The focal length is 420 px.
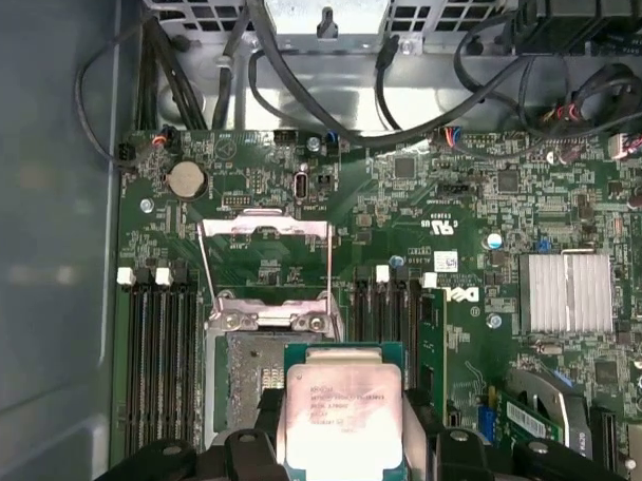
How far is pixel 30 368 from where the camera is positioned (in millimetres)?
171

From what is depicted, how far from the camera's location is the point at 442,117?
0.229m

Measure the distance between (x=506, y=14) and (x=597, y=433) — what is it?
0.757ft

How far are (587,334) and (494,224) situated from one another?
0.259ft

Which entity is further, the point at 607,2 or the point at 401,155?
the point at 401,155

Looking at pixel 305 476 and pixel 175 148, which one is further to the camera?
pixel 175 148

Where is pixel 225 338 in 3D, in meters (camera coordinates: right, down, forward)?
(-0.052, 0.053, 0.229)

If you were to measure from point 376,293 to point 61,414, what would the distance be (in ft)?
0.533

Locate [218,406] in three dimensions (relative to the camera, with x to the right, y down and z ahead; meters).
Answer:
(-0.056, 0.090, 0.227)

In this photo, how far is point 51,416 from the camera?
7.25 inches

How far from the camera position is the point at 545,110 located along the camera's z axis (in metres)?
0.248

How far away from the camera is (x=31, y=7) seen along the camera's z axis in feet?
0.558

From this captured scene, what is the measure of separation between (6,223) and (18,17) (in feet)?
0.266

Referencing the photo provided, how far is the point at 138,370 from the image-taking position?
0.229 metres

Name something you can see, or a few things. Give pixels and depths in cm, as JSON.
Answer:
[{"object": "cpu cover", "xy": [267, 219], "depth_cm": 23.0}, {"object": "finned heat sink", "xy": [567, 292], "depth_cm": 22.0}]

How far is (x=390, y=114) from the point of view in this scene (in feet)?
0.796

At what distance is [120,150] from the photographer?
0.755ft

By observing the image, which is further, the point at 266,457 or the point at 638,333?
the point at 638,333
